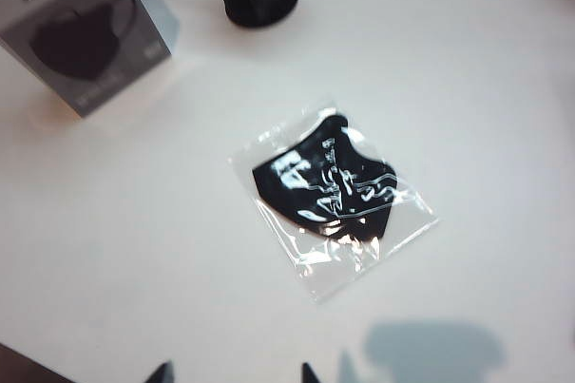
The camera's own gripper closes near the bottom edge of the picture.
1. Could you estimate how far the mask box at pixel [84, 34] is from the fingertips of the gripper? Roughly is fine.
16 inches
